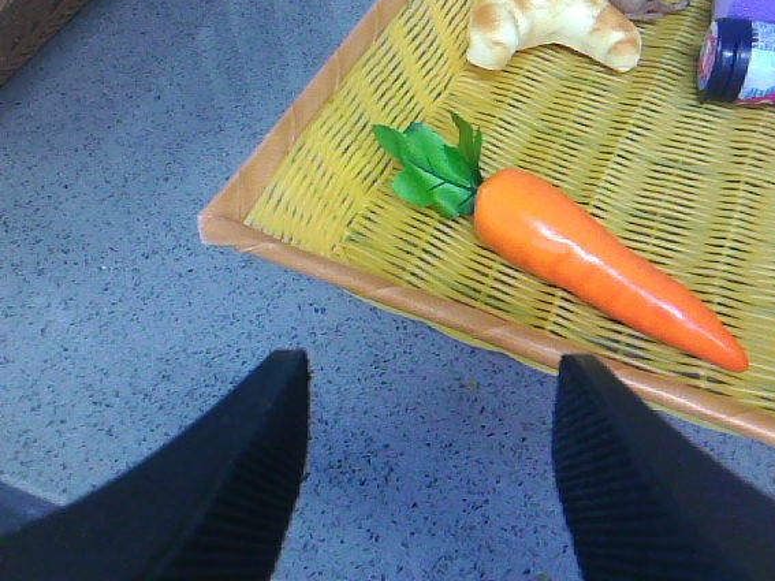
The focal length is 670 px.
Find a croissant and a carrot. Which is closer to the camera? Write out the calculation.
Croissant: at (539, 7), depth ≈ 39.3 cm
Carrot: at (529, 222), depth ≈ 30.9 cm
Comparison: 30.9 < 39.3
Closer: carrot
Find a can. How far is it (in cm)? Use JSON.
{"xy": [755, 62], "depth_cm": 37.4}
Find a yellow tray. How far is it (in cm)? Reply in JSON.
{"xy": [748, 201], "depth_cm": 36.0}
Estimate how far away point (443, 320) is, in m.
0.24
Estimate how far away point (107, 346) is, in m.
0.32
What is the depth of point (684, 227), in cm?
35.0
